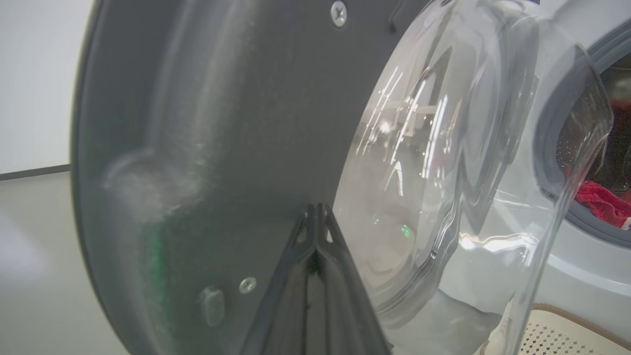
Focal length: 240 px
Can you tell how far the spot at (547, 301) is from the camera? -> Approx. 425 mm
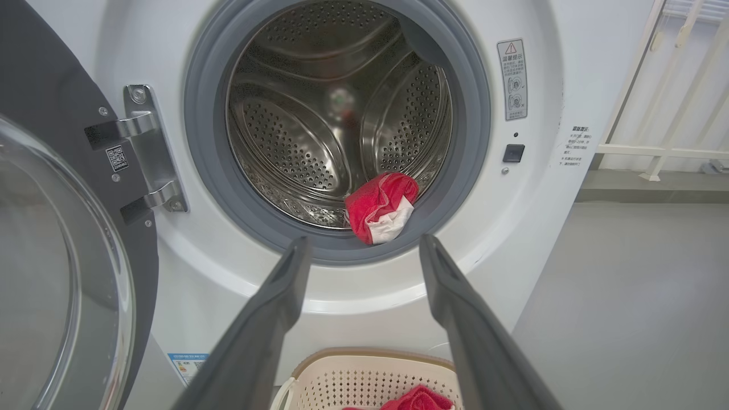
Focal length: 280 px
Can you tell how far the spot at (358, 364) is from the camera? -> Approx. 445 mm
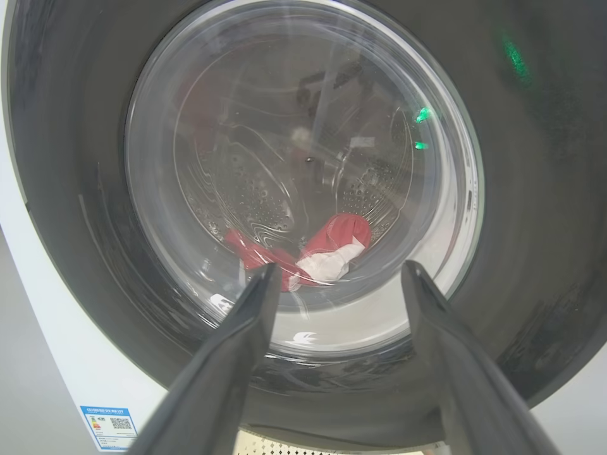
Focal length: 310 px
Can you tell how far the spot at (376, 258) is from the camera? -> Approx. 377 mm
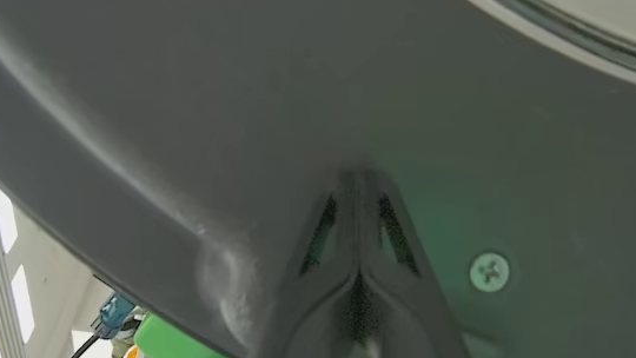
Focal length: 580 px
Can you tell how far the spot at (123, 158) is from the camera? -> Approx. 121 mm
